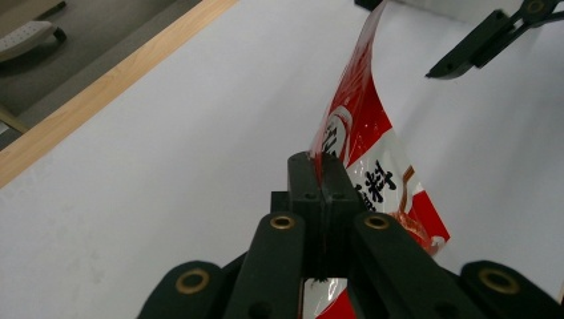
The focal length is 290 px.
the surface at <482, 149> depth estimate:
11 in.
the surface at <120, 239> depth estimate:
11 in.
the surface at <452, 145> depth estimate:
12 in.
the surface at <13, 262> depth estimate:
11 in.
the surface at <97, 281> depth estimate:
10 in.
